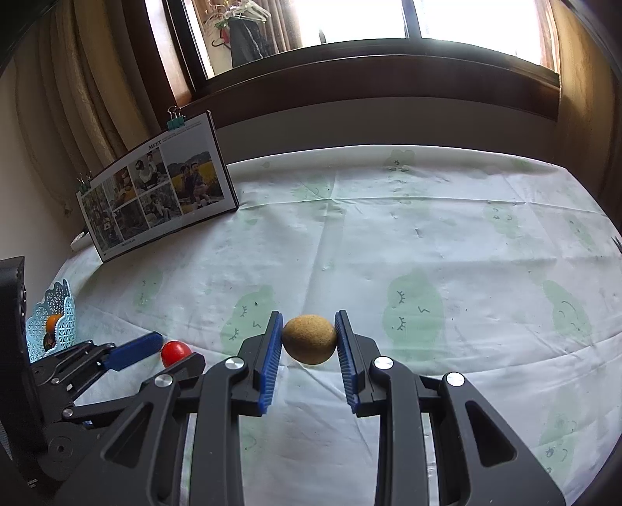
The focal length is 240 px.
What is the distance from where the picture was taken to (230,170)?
368 millimetres

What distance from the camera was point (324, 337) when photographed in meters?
0.105

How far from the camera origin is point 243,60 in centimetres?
110.0

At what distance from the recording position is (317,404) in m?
0.124

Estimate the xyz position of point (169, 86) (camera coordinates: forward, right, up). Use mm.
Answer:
(517, -440, 536)

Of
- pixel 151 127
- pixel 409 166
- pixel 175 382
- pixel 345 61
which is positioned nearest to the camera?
pixel 175 382

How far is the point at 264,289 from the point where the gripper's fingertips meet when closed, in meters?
0.080

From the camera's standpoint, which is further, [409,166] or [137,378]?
[409,166]

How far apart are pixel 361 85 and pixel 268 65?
307mm

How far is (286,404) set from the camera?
0.418ft

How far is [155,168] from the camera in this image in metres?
0.270

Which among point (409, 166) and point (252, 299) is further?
point (409, 166)

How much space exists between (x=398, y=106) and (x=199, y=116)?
0.461m

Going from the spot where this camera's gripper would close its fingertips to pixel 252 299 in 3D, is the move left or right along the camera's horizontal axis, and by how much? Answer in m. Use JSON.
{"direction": "left", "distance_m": 0.049}

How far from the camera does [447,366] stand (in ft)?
0.394

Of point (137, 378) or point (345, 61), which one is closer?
point (137, 378)

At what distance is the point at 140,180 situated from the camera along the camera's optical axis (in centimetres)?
27.3

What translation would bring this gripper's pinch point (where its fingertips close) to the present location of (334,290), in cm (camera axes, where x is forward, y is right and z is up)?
(5.3, 1.9, 1.0)

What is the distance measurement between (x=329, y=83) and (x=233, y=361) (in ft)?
2.035

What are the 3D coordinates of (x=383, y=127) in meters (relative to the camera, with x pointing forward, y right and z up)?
(0.510, 0.185, 0.318)

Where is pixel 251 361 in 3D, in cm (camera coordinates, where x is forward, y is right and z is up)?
(8.0, -2.1, -3.8)

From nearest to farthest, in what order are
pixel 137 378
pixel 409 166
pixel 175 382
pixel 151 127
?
pixel 175 382 < pixel 137 378 < pixel 409 166 < pixel 151 127

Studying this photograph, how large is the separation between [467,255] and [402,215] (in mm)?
78

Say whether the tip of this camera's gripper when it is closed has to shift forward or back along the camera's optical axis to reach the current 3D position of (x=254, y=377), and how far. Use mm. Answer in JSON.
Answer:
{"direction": "back", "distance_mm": 57}

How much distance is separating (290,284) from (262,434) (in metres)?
0.119

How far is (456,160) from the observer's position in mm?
270

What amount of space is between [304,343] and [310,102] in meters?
0.606
